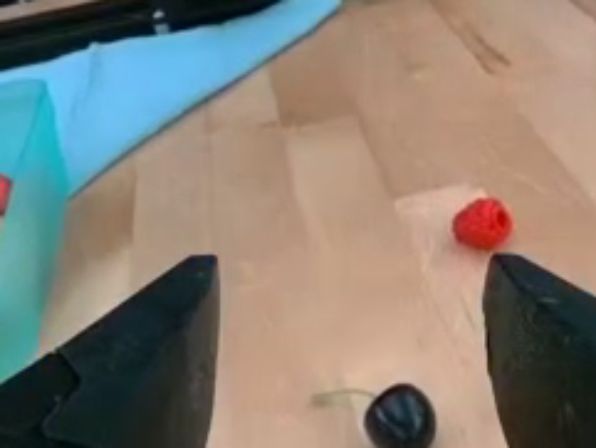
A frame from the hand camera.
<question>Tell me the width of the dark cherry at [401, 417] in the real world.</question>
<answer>0.023 meters</answer>
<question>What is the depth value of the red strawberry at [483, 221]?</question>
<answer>0.367 meters</answer>
